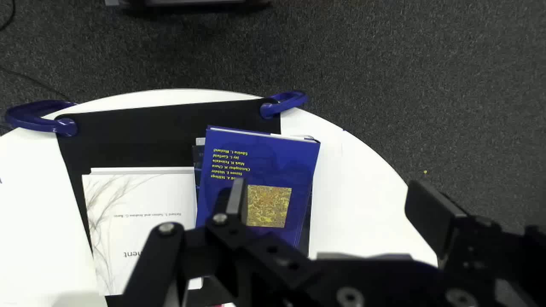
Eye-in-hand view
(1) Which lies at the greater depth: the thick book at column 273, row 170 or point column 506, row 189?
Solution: point column 506, row 189
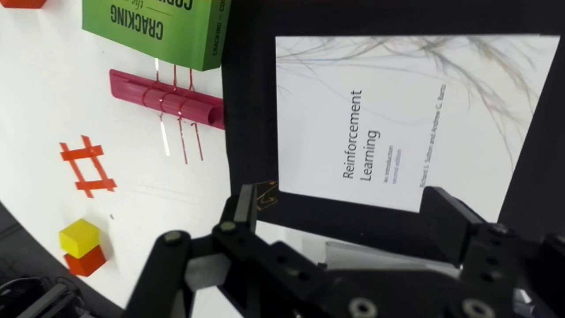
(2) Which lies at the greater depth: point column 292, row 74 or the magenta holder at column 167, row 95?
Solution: the magenta holder at column 167, row 95
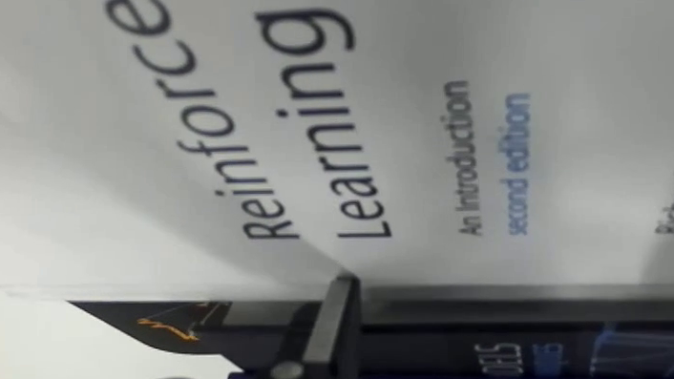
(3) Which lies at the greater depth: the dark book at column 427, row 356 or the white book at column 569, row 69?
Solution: the dark book
